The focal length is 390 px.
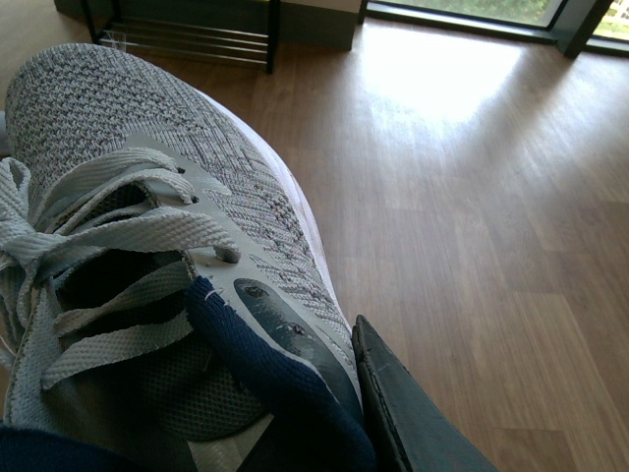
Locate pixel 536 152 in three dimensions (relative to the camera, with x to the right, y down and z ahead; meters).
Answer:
(0.600, -0.237, 1.053)

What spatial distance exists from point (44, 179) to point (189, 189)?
0.05m

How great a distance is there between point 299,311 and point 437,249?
2.384 feet

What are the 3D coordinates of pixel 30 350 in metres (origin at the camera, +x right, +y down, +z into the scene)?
(-0.065, 0.025, 0.089)

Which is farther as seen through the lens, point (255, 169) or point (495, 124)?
point (495, 124)

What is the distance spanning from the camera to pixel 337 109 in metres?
1.05

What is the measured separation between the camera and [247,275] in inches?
3.26

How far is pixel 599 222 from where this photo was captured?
2.943ft

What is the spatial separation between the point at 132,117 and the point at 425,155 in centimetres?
91.1

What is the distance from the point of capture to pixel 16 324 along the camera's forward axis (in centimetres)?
9.9

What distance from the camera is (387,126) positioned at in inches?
40.58

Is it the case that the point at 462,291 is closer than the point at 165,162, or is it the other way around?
the point at 165,162

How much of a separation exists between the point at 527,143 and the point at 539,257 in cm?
43.7

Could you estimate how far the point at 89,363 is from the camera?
3.58 inches

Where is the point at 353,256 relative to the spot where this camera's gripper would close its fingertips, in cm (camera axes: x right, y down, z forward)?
(6.3, 0.6, 62.3)

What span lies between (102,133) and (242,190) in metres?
0.05

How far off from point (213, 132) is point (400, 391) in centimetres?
11.3

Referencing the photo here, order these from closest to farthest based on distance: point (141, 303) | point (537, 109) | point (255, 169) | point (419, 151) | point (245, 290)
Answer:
point (245, 290), point (141, 303), point (255, 169), point (419, 151), point (537, 109)

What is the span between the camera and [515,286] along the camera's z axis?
735 millimetres

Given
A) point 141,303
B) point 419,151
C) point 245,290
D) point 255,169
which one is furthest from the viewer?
point 419,151

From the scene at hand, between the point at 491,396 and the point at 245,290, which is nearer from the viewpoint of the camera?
the point at 245,290

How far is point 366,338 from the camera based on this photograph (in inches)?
3.23

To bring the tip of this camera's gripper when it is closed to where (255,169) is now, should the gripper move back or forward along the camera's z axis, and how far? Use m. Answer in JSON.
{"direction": "forward", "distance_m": 0.039}

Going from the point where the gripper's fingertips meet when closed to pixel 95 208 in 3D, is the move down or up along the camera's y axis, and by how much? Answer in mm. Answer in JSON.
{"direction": "up", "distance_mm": 31}

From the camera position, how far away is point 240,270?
8.4 cm

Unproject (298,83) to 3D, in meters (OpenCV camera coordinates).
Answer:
(-0.046, -0.447, 1.110)

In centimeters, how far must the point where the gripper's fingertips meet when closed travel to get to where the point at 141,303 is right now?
5.5
